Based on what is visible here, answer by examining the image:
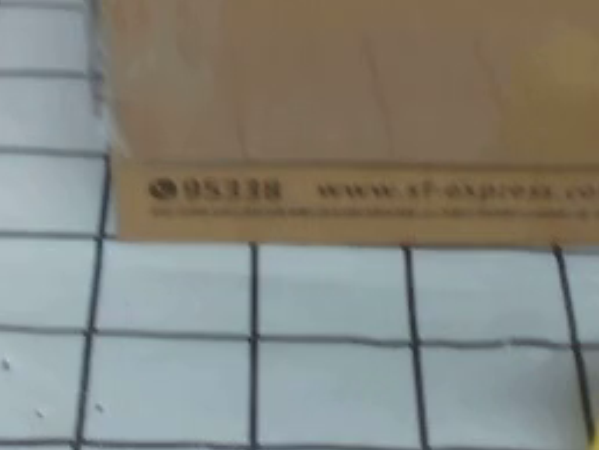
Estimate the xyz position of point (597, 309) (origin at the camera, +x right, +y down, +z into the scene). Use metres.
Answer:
(0.095, 0.027, 0.444)

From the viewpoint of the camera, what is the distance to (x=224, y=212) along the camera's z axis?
0.444 meters

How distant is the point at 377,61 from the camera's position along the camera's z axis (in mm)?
398

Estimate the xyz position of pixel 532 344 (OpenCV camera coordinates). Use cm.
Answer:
(7.2, 3.7, 43.2)

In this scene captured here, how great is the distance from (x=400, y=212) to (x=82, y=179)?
11.0 centimetres

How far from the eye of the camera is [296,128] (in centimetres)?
41.6

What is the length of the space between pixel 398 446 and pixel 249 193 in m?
0.093

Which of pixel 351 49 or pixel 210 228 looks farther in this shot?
pixel 210 228

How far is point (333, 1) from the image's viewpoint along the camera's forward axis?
0.381 meters

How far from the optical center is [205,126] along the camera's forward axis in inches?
16.30

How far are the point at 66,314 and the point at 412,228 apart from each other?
113 millimetres

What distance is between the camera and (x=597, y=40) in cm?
39.5

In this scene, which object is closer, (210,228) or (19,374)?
(19,374)

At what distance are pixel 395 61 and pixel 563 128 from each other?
0.059 meters

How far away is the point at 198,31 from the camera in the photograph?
388 mm

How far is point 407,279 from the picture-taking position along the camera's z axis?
450 mm

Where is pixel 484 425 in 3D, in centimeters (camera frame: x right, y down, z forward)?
(5.4, 5.9, 40.8)

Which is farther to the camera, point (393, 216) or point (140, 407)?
point (393, 216)

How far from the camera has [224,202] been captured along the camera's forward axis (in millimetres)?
440

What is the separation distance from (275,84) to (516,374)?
114mm

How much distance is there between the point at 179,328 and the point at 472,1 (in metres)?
0.132
